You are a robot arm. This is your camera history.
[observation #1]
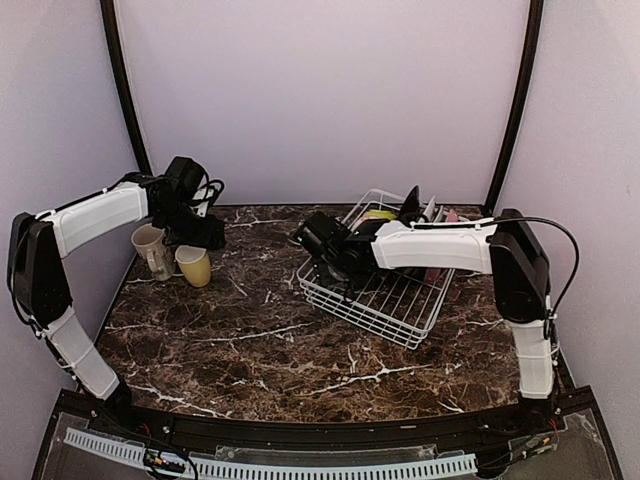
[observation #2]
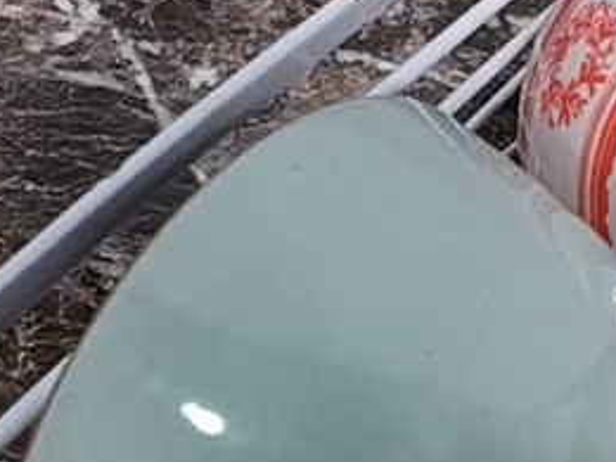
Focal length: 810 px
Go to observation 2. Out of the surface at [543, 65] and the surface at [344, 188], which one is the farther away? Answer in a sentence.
Of the surface at [543, 65] and the surface at [344, 188], the one with the larger depth is the surface at [543, 65].
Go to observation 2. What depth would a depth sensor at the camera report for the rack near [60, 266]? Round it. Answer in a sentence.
The rack near [60, 266] has a depth from the camera of 20 cm.
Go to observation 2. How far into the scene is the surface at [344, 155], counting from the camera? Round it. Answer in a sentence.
The surface at [344, 155] is at a depth of 7 cm.
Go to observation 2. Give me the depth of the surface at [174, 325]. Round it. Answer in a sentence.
The surface at [174, 325] appears at a camera distance of 7 cm.
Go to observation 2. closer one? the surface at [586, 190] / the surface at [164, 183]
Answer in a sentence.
Looking at the surface at [586, 190] and the surface at [164, 183], what sits nearer the lens is the surface at [586, 190].
